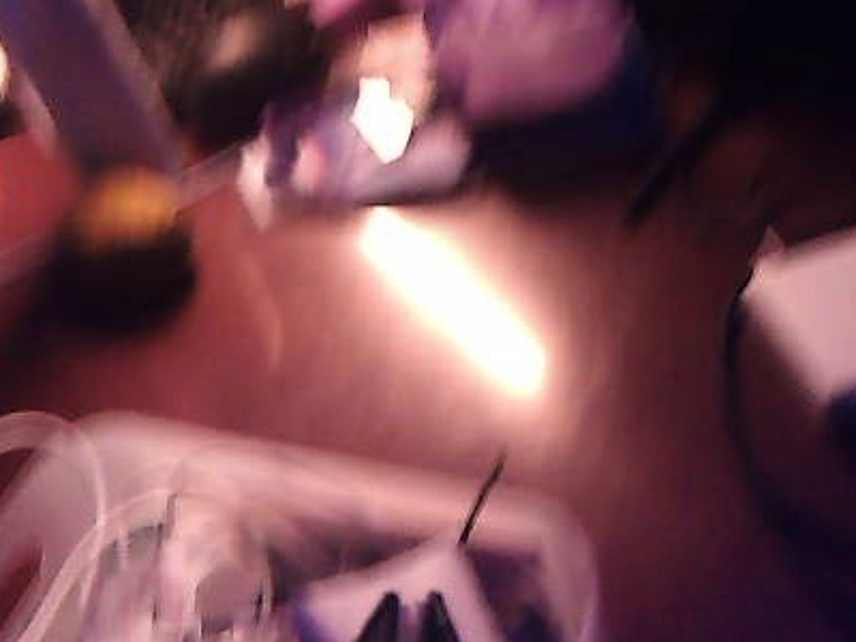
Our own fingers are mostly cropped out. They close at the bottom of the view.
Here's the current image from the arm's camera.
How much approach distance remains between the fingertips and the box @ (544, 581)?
about 15.9 cm

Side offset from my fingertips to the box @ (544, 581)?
2.0 cm right

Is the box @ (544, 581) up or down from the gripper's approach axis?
down

